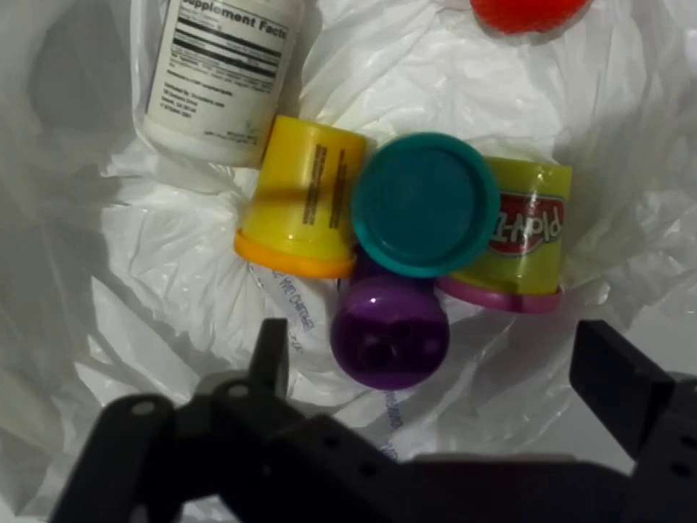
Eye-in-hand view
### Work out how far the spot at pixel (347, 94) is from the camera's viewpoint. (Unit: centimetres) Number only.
21.8

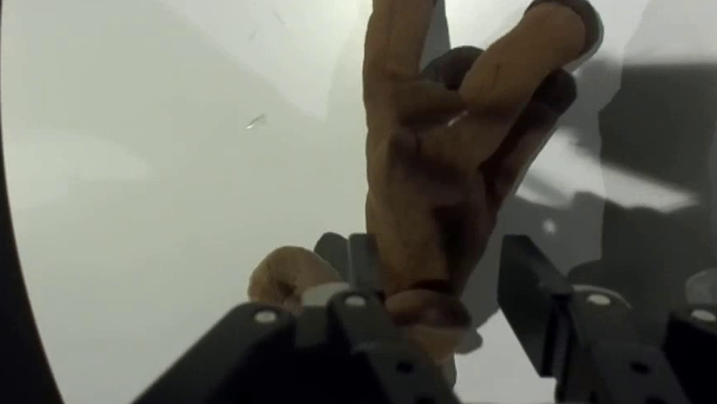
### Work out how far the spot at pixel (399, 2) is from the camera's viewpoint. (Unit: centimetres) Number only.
26.0

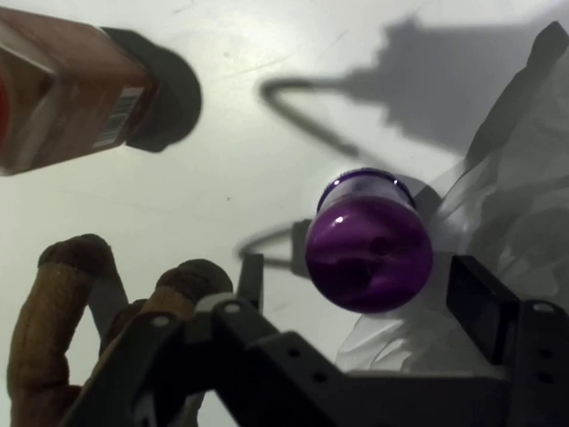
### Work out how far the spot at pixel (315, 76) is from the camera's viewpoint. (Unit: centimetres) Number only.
19.2

